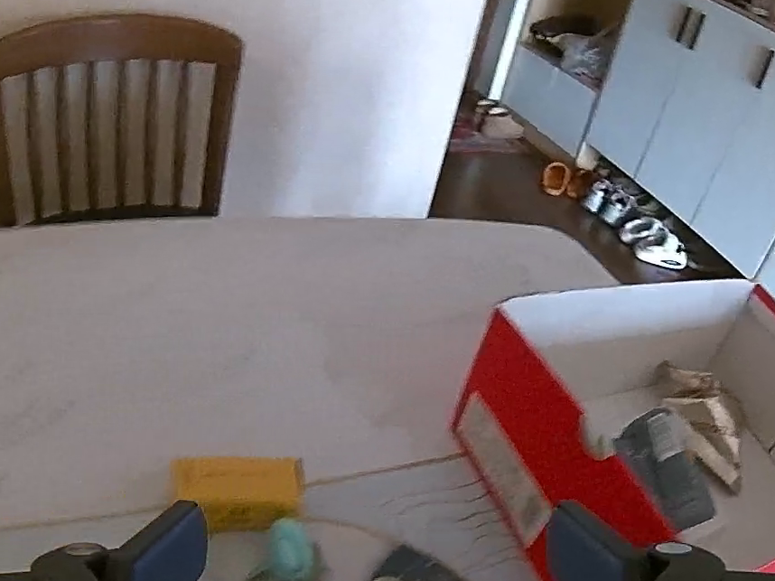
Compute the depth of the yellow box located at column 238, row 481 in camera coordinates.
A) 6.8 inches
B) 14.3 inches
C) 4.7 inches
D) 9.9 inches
B

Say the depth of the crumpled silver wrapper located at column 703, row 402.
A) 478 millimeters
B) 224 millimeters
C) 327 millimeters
A

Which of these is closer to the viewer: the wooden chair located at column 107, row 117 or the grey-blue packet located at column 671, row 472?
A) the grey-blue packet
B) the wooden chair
A

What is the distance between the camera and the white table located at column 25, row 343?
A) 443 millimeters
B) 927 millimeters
A

